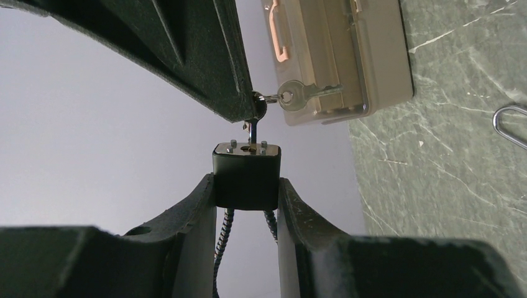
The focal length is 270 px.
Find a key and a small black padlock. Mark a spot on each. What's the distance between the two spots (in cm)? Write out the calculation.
Key: at (297, 93), depth: about 12.6 cm
Small black padlock: at (246, 164), depth: about 12.9 cm
Offset in the image plane: about 4.1 cm
Depth offset = 12.9 - 12.6 = 0.3 cm
Distance = sqrt(offset in the image plane^2 + depth offset^2) = sqrt(4.1^2 + 0.3^2) = 4.1 cm
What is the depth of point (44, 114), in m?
0.614
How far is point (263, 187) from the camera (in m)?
0.132
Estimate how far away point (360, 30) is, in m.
0.470
